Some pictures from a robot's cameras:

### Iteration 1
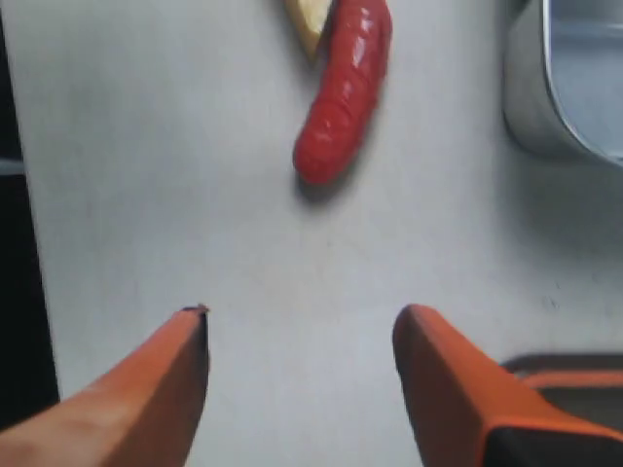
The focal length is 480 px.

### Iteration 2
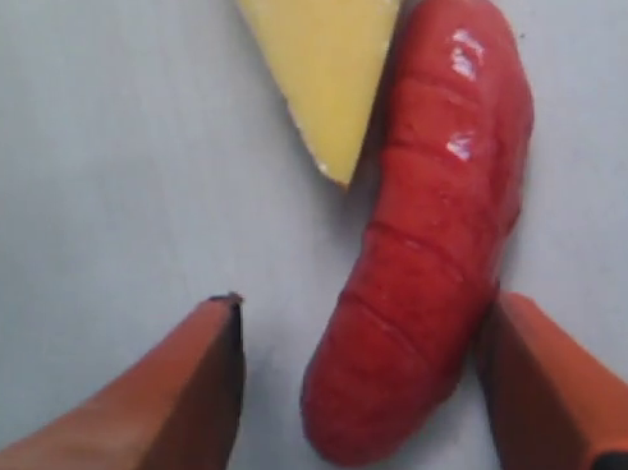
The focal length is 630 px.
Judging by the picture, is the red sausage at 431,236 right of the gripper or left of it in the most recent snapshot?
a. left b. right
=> b
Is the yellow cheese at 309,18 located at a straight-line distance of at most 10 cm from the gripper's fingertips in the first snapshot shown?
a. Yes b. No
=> b
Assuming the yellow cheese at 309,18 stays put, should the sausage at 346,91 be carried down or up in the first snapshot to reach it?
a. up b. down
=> a
